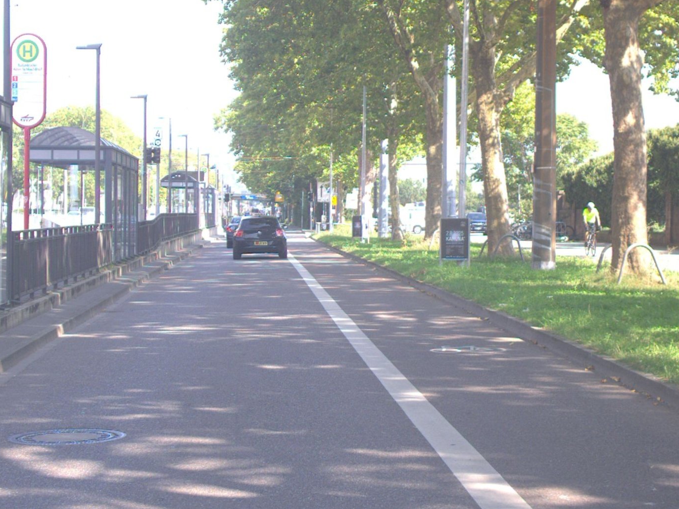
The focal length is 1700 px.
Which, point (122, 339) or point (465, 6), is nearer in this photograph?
point (122, 339)

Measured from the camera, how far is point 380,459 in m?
10.3

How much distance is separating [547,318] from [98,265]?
1184 centimetres

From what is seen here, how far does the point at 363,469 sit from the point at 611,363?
5869mm

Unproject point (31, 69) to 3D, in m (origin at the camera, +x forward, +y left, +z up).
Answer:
(24.80, 4.53, 2.70)

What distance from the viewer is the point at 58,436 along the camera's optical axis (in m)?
11.7

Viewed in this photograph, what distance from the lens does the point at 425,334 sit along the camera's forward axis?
20271mm

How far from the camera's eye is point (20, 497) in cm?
913

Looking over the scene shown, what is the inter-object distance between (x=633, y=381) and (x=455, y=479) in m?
5.22

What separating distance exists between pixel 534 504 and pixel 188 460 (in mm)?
2483

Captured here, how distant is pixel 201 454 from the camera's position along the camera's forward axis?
1076 cm

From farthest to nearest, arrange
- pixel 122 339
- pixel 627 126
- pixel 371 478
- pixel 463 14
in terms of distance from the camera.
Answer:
pixel 463 14
pixel 627 126
pixel 122 339
pixel 371 478

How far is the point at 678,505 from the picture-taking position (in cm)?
873

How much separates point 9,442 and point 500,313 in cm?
1240

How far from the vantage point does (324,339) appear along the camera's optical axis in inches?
774

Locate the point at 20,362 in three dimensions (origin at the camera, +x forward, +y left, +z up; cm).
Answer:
(1659, 313, -106)

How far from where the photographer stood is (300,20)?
46.9 meters

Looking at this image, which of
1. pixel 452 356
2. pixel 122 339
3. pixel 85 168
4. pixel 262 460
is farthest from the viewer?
pixel 85 168

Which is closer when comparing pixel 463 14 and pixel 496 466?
pixel 496 466

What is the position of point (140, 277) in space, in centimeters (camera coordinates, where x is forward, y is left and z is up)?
(3559, 418, -47)

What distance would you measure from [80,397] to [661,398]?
4.73 m

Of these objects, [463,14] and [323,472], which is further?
[463,14]

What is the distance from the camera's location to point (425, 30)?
176 ft
